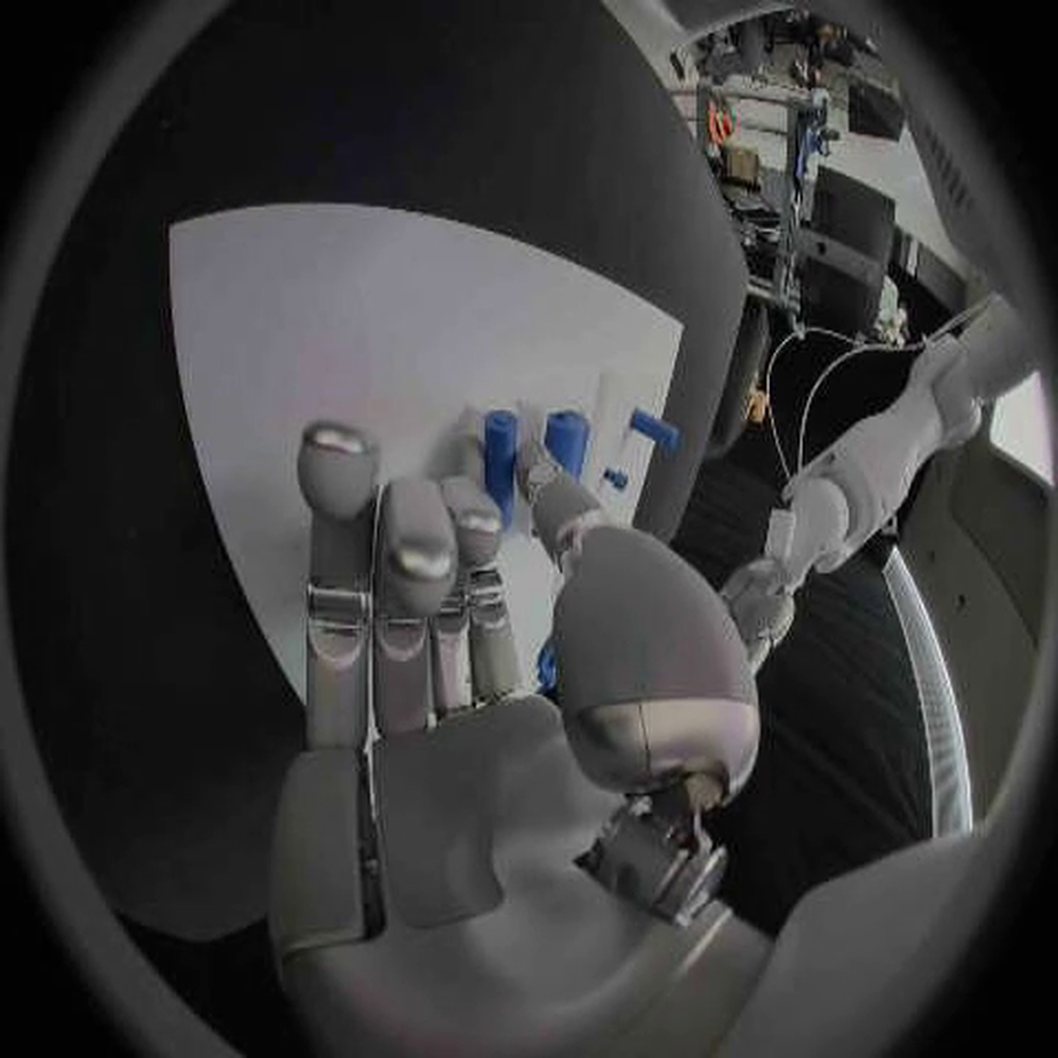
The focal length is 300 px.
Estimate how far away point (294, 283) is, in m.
0.065
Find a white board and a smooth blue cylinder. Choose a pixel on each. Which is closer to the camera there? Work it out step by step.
White board: pixel (391, 325), depth ≈ 9.5 cm
Smooth blue cylinder: pixel (567, 430), depth ≈ 14.8 cm
Depths: 9.5 < 14.8
Answer: white board
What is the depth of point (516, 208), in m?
0.108
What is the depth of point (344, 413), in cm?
9.6
